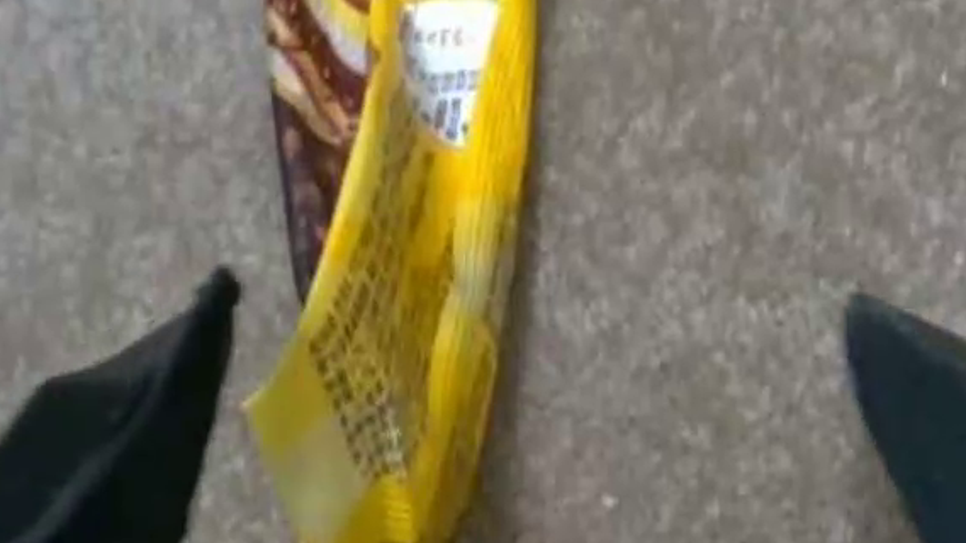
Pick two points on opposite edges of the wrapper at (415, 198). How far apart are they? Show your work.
Real size ~ 5.2 cm
Edge pixels: (286, 197), (525, 199)
Apparent size = sqrt((525 - 286)**2 + (199 - 197)**2) = 239 px
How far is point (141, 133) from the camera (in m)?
0.198
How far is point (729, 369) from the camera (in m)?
0.160
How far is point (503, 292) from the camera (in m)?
0.159
